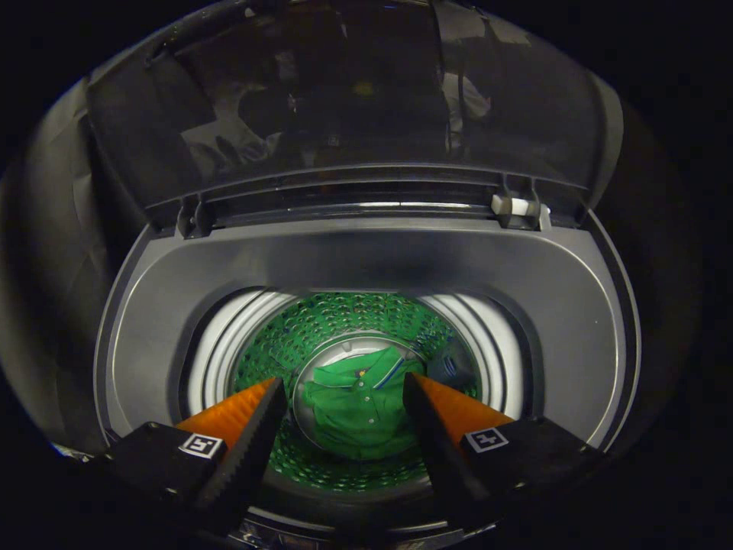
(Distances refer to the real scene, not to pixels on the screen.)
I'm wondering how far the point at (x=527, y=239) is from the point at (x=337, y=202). 129 millimetres
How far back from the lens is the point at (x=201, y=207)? 149 millimetres
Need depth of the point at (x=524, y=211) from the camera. 131 millimetres
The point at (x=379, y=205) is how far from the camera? 156 millimetres
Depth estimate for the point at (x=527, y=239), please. 129 millimetres
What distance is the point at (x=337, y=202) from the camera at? 159 millimetres
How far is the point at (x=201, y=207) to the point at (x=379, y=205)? 133 millimetres
